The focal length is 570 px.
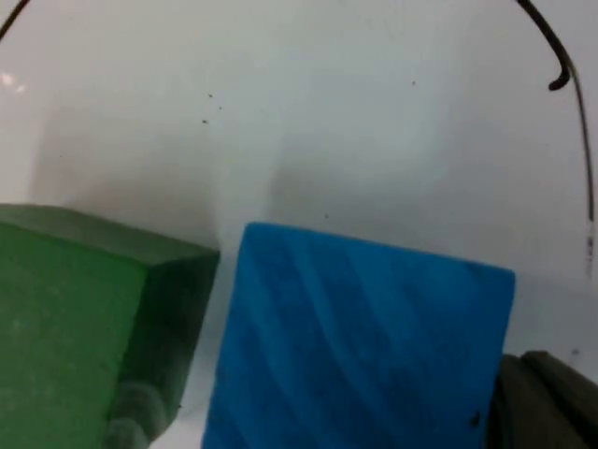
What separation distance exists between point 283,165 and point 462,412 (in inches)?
3.35

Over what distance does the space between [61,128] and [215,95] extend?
0.153 feet

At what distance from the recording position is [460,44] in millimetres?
153

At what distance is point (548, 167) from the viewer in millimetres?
150

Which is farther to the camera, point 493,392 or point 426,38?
point 426,38

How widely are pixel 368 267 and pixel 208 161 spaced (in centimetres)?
7.7

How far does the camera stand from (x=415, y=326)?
0.099 metres

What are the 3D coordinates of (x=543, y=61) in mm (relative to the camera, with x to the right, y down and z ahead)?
(64, -47, 150)

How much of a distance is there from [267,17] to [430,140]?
57 millimetres

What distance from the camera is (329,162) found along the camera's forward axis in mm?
157

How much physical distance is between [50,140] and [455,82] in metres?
0.116

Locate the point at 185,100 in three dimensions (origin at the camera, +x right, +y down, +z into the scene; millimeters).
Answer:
(-32, -40, 163)

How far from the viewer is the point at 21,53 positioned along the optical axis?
169 millimetres

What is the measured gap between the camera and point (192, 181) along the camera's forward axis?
0.162 metres

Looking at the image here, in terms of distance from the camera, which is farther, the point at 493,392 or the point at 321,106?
the point at 321,106

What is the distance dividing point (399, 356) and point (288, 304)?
21mm

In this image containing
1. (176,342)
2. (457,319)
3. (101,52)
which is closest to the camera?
(457,319)

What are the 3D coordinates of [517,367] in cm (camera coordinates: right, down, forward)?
(4.2, 2.4, 11.0)

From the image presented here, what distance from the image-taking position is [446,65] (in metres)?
0.153

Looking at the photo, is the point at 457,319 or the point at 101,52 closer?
the point at 457,319

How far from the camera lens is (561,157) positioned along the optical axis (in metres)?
0.149

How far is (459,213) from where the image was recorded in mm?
153

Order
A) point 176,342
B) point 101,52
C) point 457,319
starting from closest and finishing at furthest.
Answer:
1. point 457,319
2. point 176,342
3. point 101,52
